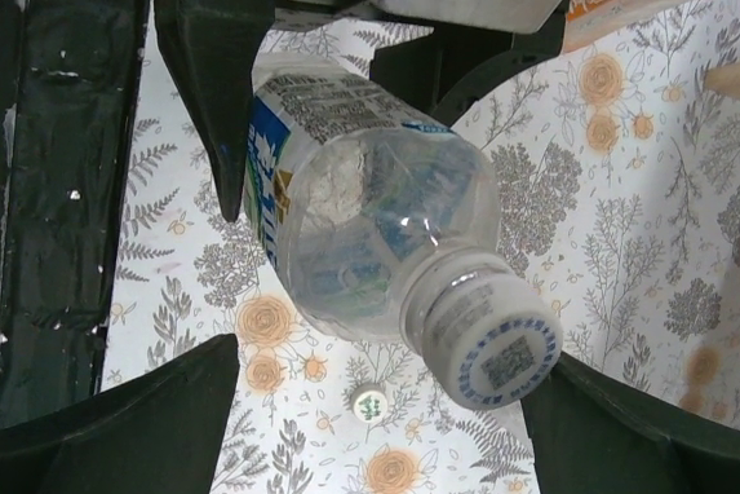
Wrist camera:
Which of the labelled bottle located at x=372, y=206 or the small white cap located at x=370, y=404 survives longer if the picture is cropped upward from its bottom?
the labelled bottle
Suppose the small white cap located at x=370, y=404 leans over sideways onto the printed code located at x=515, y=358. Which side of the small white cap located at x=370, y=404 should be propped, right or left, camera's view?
right
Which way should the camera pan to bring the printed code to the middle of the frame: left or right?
right
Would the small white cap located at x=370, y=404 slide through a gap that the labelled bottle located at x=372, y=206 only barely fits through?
yes
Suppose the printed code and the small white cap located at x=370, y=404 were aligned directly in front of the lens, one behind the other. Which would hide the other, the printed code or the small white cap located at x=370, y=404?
the printed code
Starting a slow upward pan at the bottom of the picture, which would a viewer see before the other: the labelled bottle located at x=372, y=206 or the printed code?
the printed code
